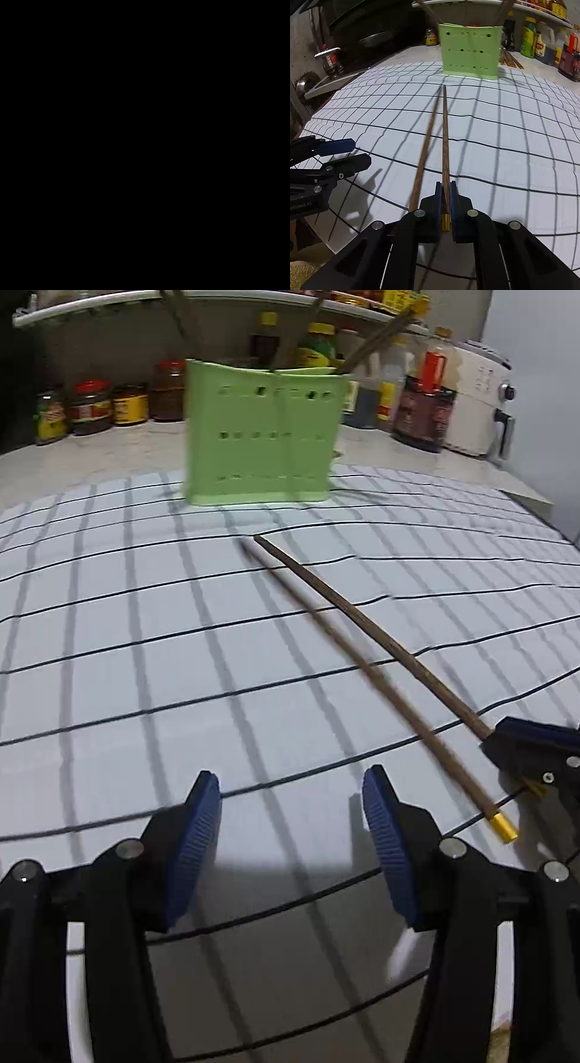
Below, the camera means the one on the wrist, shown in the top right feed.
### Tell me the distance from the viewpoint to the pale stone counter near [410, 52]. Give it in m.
0.612 metres

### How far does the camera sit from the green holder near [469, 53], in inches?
9.9 inches

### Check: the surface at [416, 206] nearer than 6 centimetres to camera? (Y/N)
N

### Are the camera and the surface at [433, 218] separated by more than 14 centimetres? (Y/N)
N

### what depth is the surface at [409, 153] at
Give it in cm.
16.5 centimetres

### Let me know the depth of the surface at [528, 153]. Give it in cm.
14.1 centimetres

